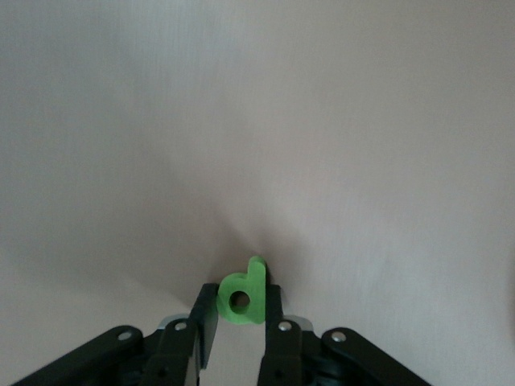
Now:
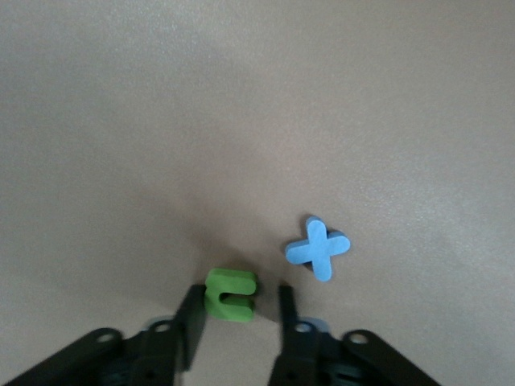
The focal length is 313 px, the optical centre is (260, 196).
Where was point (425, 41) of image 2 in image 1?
[382, 297]
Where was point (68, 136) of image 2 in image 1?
[61, 305]
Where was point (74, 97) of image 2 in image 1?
[75, 275]
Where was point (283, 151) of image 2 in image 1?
[248, 357]
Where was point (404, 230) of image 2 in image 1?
out of view
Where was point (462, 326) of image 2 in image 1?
out of view
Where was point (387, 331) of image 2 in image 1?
out of view
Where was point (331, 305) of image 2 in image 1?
out of view
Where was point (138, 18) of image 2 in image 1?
[151, 227]
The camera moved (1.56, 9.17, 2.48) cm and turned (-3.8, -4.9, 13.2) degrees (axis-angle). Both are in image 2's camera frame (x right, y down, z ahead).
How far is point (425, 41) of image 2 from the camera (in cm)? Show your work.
Match in image 1: (382, 297)
Lens distortion: small
Without the rotation = (382, 297) rotated by (3.8, 4.9, -13.2) degrees = (430, 244)
Disparity in y = 244 - 41 = 203 px
Pixels from centre = 244 - 196 = 48 px
Depth = (focal length * move down - pixels from centre * move ahead) / disparity = (313 * 9.17 - 48 * 2.48) / 203 = (2870.21 - 119.04) / 203 = 2751.17 / 203 = 13.6 cm
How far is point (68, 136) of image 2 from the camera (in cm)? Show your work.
Match in image 1: (61, 305)
Lens distortion: small
Without the rotation = (61, 305) rotated by (3.8, 4.9, -13.2) degrees = (126, 315)
Disparity in y = 315 - 136 = 179 px
Pixels from centre = 315 - 196 = 119 px
Depth = (focal length * move down - pixels from centre * move ahead) / disparity = (313 * 9.17 - 119 * 2.48) / 179 = (2870.21 - 295.12) / 179 = 2575.09 / 179 = 14.4 cm
